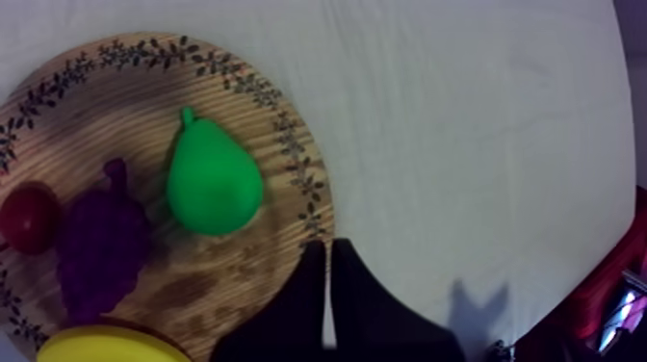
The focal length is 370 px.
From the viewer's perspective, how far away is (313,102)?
0.331 metres

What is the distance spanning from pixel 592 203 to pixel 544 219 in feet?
0.597

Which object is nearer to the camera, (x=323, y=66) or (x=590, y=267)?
(x=323, y=66)

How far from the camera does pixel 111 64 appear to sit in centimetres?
24.1

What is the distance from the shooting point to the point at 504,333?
468 millimetres

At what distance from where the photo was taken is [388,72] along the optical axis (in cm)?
36.1

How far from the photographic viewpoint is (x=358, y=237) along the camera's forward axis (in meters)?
0.358

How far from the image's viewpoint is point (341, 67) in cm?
33.9

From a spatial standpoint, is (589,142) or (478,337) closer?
(478,337)

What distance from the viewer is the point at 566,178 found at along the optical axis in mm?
509

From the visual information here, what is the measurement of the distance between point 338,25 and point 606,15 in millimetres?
740

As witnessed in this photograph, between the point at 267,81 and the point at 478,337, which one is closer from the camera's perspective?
the point at 267,81

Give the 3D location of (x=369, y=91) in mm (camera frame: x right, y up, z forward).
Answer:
(45, 89, 354)

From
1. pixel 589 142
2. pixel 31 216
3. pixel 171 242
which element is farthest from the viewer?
pixel 589 142

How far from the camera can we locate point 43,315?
0.766 ft

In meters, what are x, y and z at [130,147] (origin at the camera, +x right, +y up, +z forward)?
(-0.151, 0.028, 0.262)

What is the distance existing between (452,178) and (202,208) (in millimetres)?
278

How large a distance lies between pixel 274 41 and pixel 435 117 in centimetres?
19.1

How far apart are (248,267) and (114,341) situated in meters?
0.135

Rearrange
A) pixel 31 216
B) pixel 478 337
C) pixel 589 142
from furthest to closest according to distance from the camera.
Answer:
pixel 589 142
pixel 478 337
pixel 31 216

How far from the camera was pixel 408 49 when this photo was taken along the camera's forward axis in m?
0.370

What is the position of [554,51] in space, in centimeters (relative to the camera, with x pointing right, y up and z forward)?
(37.5, 21.5, 49.3)
